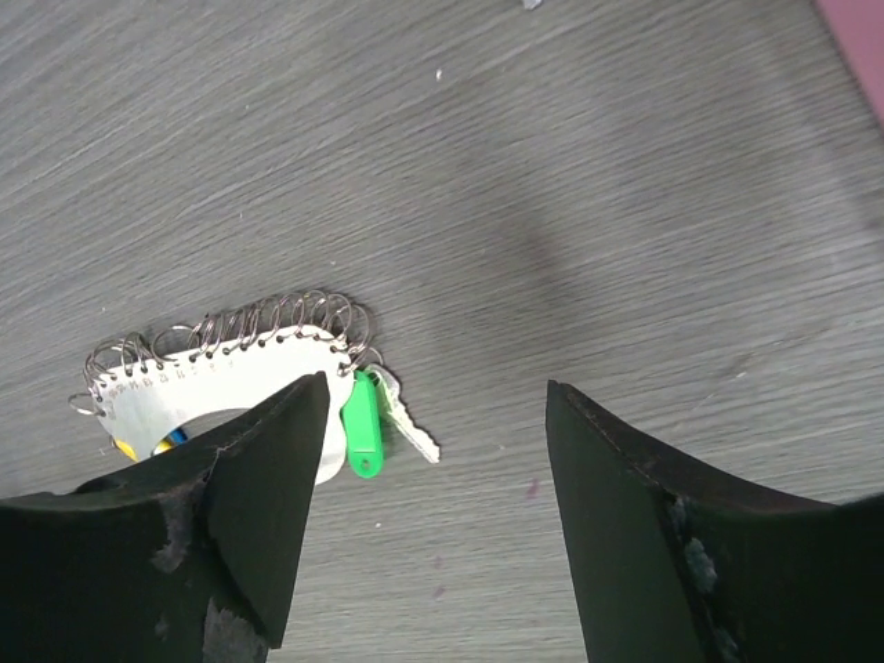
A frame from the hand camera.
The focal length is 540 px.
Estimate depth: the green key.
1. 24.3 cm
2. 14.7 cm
1. 24.3 cm
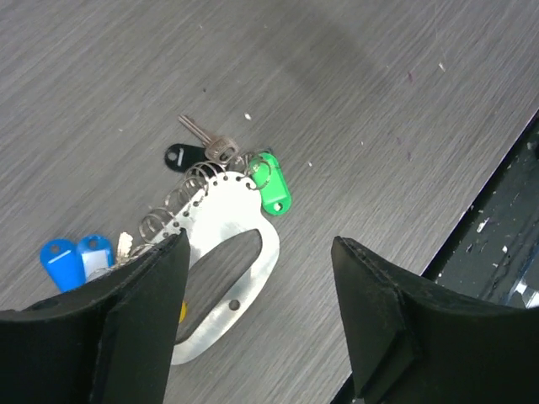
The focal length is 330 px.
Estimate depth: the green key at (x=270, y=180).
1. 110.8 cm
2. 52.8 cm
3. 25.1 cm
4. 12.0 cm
3. 25.1 cm
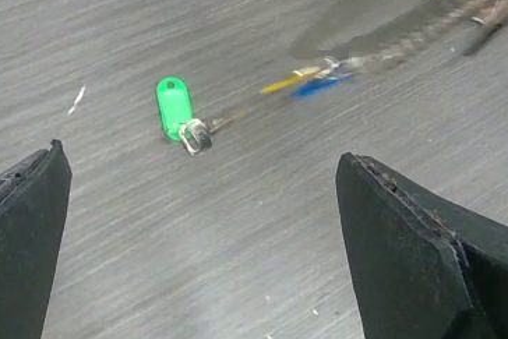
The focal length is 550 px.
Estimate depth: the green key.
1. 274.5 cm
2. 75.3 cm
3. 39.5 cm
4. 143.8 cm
3. 39.5 cm
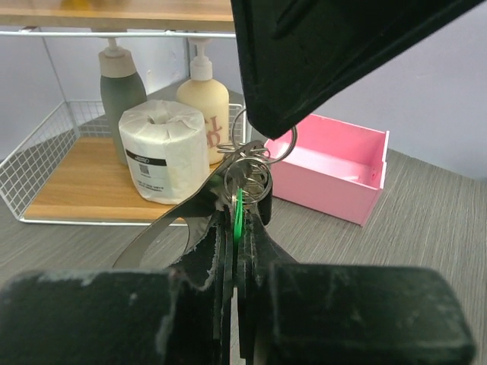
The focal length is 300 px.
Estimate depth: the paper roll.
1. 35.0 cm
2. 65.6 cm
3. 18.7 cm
1. 35.0 cm
